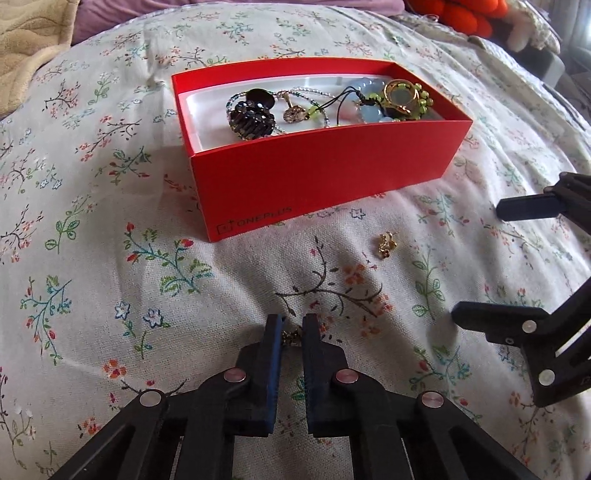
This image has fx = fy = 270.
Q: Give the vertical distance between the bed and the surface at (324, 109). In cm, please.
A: It's 3.2 centimeters up.
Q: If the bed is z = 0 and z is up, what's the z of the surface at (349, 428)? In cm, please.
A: It's 3.9 centimeters up.
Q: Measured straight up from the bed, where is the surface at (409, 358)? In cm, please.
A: Its height is 0.0 centimeters.
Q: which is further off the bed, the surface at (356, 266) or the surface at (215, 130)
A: It's the surface at (215, 130).
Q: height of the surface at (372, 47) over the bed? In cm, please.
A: Its height is 1.9 centimeters.
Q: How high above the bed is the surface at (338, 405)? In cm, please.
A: Its height is 3.7 centimeters.
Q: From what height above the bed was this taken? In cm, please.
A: The camera is at 11.7 centimeters.
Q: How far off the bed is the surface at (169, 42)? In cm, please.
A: It's 2.5 centimeters up.
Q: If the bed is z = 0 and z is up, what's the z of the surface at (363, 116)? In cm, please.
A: Its height is 3.4 centimeters.
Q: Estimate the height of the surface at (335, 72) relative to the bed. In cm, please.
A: It's 3.9 centimeters up.
